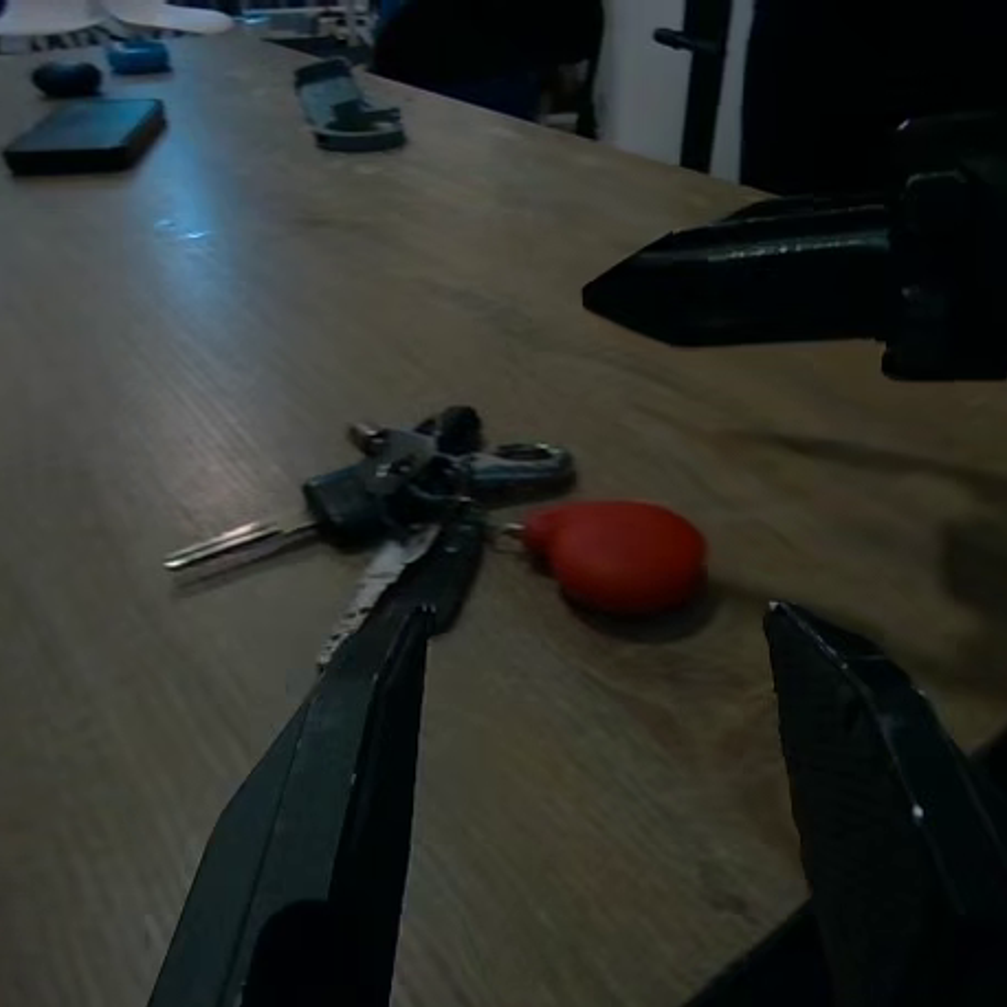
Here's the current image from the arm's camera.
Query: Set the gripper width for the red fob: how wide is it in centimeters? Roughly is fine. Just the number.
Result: 4
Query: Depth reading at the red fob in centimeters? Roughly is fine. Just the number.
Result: 23
